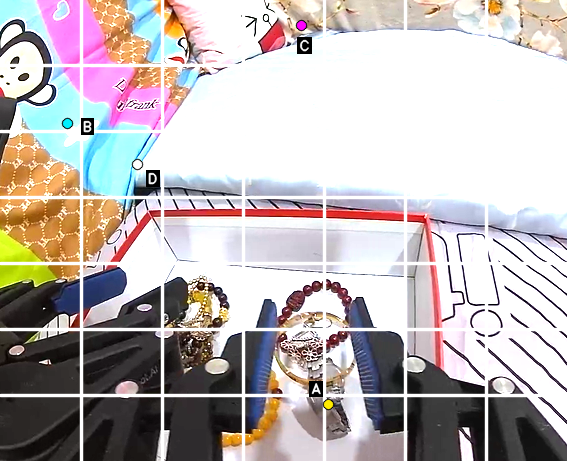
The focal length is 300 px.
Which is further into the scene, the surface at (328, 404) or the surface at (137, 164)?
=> The surface at (137, 164)
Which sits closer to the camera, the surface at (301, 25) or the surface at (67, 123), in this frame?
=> The surface at (67, 123)
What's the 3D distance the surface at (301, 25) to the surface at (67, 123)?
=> 81.8 centimeters
